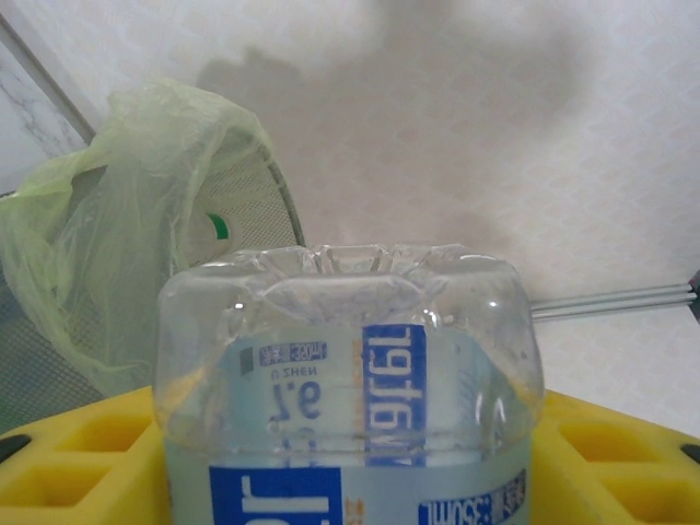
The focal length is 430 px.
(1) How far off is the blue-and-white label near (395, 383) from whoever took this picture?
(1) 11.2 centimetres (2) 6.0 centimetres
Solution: (2)
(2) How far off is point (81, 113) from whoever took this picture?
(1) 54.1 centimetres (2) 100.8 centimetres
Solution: (1)
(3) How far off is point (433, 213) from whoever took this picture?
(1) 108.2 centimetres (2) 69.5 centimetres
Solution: (2)
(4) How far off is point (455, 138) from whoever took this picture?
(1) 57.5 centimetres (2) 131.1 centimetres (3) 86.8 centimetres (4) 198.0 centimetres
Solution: (1)
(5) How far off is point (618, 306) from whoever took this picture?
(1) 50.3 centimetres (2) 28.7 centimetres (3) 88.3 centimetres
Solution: (3)
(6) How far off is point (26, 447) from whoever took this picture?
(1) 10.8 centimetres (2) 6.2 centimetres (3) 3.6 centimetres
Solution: (2)
